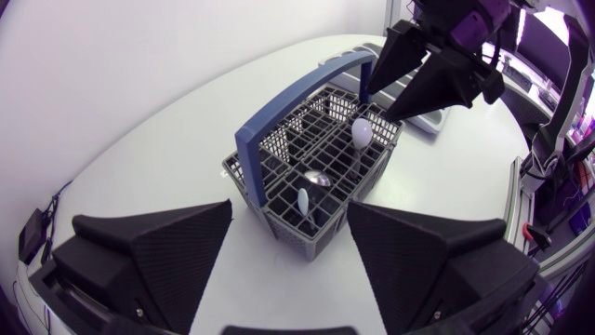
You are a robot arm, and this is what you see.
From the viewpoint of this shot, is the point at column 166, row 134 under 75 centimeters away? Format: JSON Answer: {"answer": true}
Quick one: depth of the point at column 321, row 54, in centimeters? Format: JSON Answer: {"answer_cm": 70.5}
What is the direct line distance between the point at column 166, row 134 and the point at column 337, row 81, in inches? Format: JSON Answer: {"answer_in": 18.7}
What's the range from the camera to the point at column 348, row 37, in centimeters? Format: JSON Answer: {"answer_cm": 82.4}
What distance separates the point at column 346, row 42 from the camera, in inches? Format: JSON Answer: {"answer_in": 30.8}
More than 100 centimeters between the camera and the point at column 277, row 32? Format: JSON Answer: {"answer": false}
